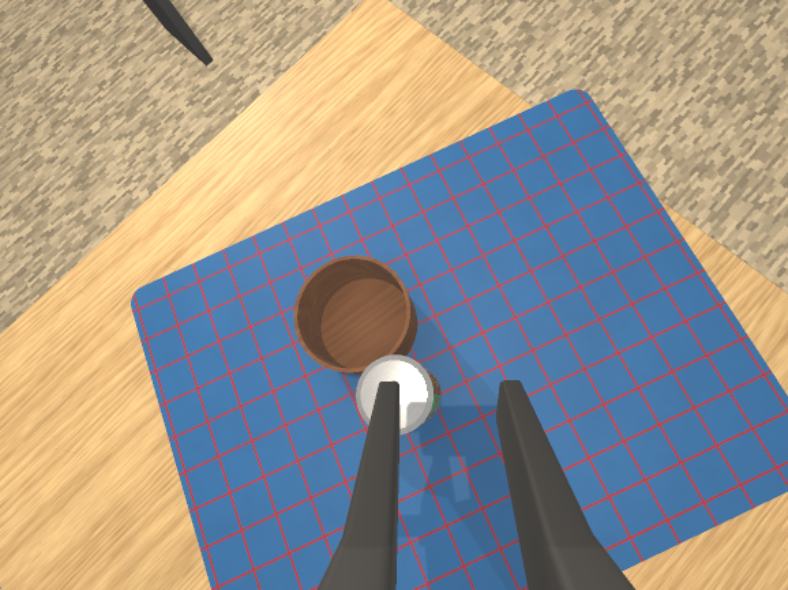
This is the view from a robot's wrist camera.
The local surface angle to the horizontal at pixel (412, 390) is 0 deg.
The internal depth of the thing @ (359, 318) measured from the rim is 0.068 m.
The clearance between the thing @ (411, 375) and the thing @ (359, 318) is 0.005 m.
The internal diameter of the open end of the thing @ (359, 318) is 0.094 m.
